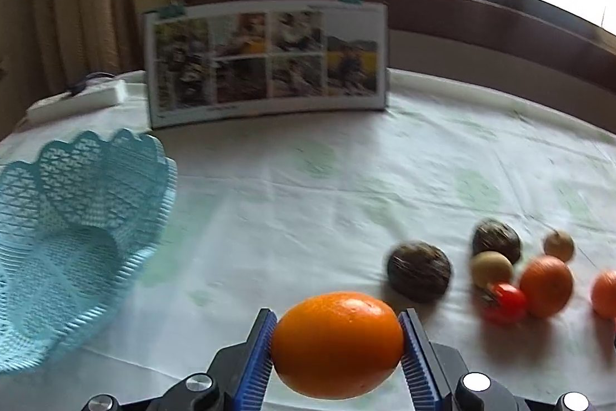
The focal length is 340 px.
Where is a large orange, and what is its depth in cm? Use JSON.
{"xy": [336, 346], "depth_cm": 9.5}
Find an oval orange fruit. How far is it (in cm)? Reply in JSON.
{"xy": [614, 291], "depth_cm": 17.7}
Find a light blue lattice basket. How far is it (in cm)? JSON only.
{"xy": [53, 243], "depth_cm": 20.3}
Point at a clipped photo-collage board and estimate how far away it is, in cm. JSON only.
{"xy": [228, 60], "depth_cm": 34.0}
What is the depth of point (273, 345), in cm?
10.2
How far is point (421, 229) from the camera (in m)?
0.25
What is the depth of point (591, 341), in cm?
17.8
